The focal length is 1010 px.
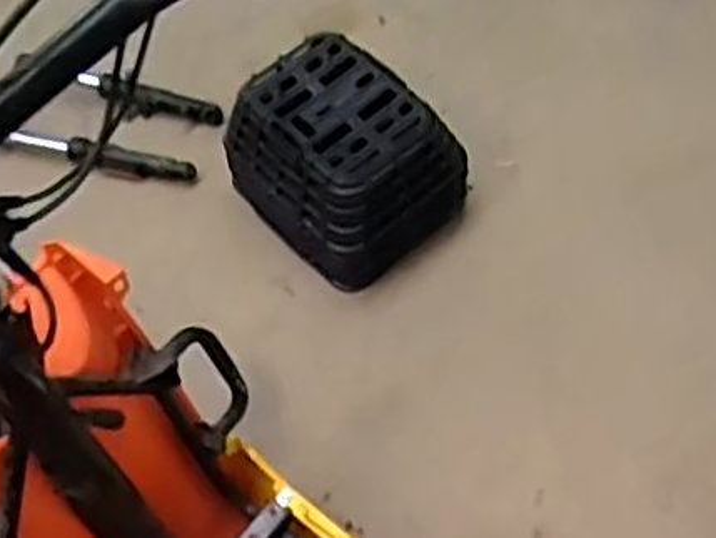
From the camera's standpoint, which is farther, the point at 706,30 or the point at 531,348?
the point at 706,30

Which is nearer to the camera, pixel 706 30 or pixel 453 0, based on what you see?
pixel 453 0

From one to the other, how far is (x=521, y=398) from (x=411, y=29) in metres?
0.769

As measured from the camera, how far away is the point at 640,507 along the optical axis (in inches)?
50.90

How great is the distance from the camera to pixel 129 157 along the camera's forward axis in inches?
63.21

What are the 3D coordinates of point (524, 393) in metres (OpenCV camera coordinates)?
(0.235, 0.176, 1.440)

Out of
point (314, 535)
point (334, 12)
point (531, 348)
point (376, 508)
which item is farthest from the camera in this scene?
point (334, 12)

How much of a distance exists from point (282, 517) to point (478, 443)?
38.7 centimetres

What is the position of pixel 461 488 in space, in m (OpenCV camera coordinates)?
(0.138, 0.294, 1.361)

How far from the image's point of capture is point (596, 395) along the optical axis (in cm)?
145.7

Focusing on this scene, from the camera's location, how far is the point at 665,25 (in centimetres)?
209.2

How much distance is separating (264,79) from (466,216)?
14.89 inches

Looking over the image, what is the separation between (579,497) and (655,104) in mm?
1026

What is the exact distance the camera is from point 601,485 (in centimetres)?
132.2

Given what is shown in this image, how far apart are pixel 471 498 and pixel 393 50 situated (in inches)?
34.31

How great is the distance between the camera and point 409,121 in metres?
1.438

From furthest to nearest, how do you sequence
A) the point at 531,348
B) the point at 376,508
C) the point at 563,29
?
the point at 563,29 → the point at 531,348 → the point at 376,508

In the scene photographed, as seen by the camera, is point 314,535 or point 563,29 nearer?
point 314,535

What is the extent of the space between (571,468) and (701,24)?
115.9cm

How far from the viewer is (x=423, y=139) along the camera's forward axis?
1420 millimetres

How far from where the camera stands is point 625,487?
1.308m

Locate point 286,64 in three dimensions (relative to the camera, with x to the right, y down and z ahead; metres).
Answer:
(-0.108, -0.307, 1.522)

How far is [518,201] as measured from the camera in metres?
1.617
